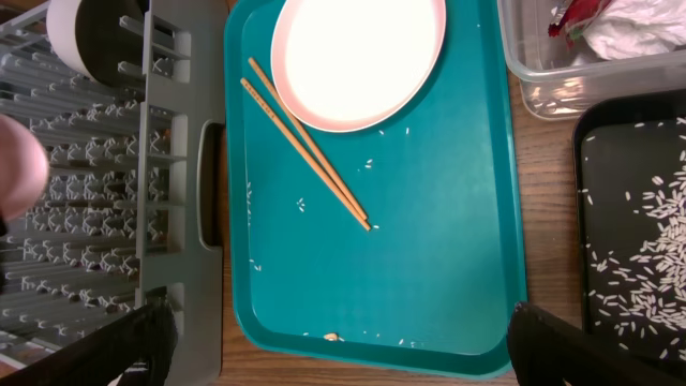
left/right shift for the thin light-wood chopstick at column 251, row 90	Left by 108 mm
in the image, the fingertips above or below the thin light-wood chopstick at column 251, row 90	Below
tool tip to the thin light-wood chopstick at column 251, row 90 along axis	352 mm
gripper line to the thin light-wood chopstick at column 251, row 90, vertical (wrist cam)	Up by 9 mm
